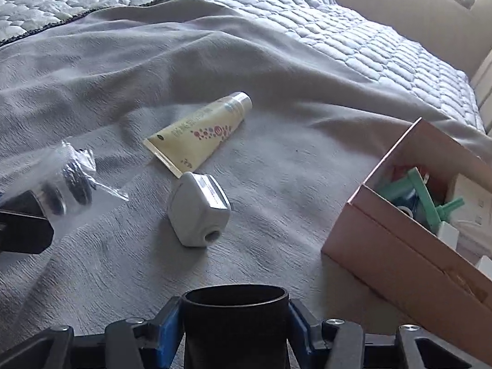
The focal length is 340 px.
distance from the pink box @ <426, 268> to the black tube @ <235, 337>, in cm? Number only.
15
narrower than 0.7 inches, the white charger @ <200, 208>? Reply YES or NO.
NO
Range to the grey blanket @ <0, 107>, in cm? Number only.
26
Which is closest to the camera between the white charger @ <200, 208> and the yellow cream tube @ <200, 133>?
white charger
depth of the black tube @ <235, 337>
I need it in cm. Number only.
11
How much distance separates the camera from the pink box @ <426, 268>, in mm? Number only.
199
